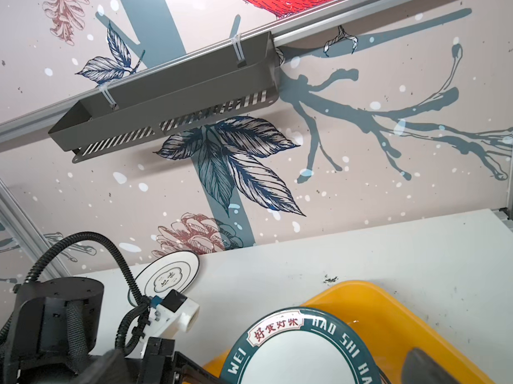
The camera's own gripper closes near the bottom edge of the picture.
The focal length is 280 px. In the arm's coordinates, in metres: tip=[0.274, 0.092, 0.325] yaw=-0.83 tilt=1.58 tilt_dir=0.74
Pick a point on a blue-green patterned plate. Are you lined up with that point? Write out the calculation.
Blue-green patterned plate: pixel (300, 368)
Going straight down, the gripper lands: below the picture
Gap right in the picture ≈ -0.022 m
Gap up in the picture ≈ 0.148 m
Picture right, in the arm's axes = (cos(yaw), sin(yaw)) = (cos(-0.83), sin(-0.83)) = (0.675, -0.738)
Picture up, in the arm's axes = (-sin(yaw), cos(yaw)) = (0.738, 0.675)
Move = gap right × picture right + gap up × picture up = -0.022 × (0.675, -0.738) + 0.148 × (0.738, 0.675) = (0.094, 0.116) m
New position = tip + move = (0.274, 0.092) + (0.094, 0.116) = (0.368, 0.208) m
Distance to move = √(0.094² + 0.116²) = 0.149 m
Lined up (within 0.02 m)? 0.149 ≥ 0.02, so no
